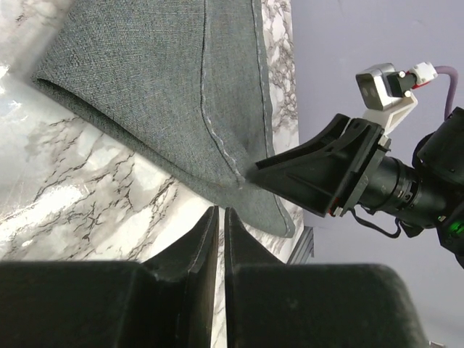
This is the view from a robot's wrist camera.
<question>How far would the fingers have to move in a straight line to touch the cloth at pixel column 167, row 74? Roughly is fine. Write numbers in words.</question>
<answer>one hundred twenty-seven millimetres</answer>
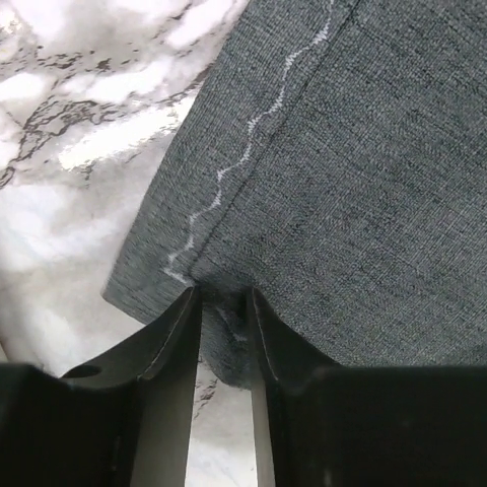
<question>How far would the fingers have to move in a straight line to touch the cloth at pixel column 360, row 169? Roughly is fine. Write numbers in words.</question>
<answer>sixty-seven millimetres</answer>
